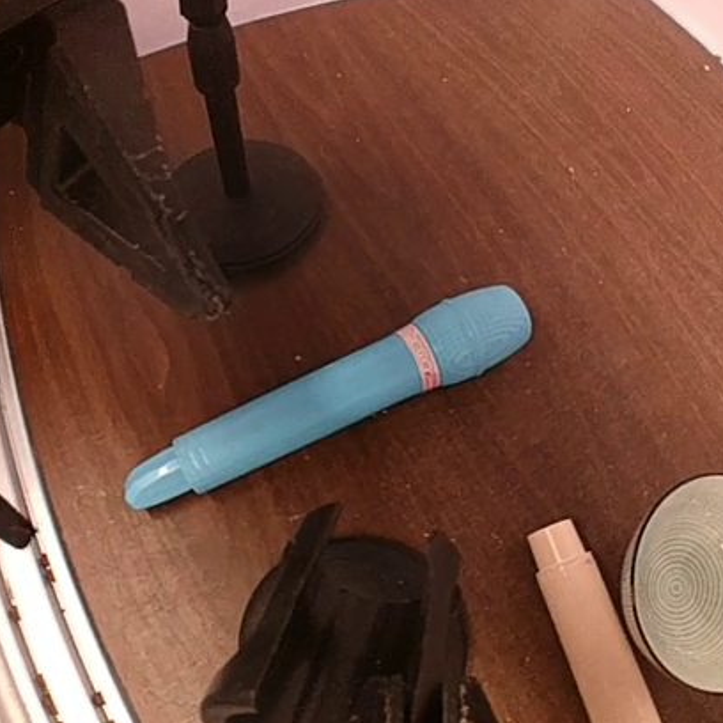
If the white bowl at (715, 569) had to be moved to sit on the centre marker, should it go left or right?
left

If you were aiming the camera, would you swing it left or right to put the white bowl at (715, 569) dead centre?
right

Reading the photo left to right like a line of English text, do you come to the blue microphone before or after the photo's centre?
after

